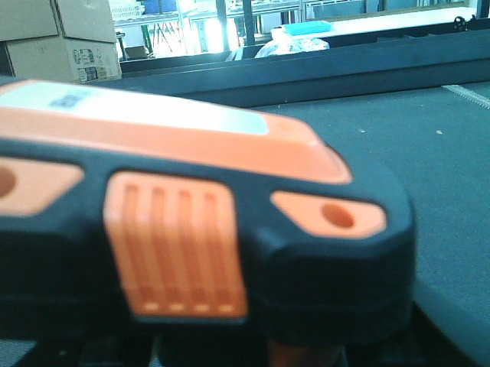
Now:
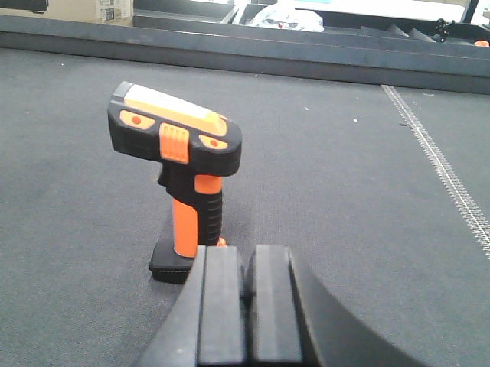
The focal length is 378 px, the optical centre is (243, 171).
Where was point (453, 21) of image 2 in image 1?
[474, 17]
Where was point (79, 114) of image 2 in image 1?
hidden
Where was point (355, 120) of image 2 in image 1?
[439, 132]
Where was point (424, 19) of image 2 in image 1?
[437, 22]
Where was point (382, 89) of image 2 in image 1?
[447, 90]
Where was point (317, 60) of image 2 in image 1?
[353, 72]
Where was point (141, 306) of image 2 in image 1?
out of view
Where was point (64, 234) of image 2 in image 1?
out of view
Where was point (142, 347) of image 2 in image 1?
out of view
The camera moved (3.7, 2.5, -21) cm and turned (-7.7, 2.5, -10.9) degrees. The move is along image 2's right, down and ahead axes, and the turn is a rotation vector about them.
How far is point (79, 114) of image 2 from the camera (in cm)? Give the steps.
In image 1: hidden, so can't triangulate
Depth by eye ≈ 66.6 cm
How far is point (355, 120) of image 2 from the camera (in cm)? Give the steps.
In image 1: (439, 132)
Lens distortion: small
Corrected for the turn = (439, 132) rotated by (7.7, -2.5, 10.9) degrees = (430, 118)
Parallax in x = 430 - 355 = 75 px
Pixels from centre = 430 - 243 = 187 px
Depth = (focal length * move right - pixels from centre * move ahead) / parallax = (378 * 3.7 - 187 * (-21)) / 75 = (1398.6 - (-3927)) / 75 = 5325.6 / 75 = 71.0 cm
